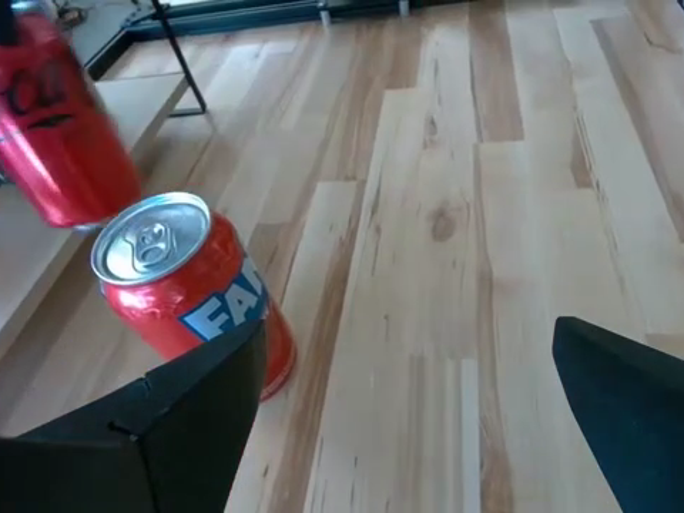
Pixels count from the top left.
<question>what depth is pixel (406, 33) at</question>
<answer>57.4 cm.</answer>
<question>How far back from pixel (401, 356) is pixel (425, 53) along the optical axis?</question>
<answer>24.8 cm.</answer>
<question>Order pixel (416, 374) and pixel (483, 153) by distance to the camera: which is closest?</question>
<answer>Pixel (416, 374).</answer>
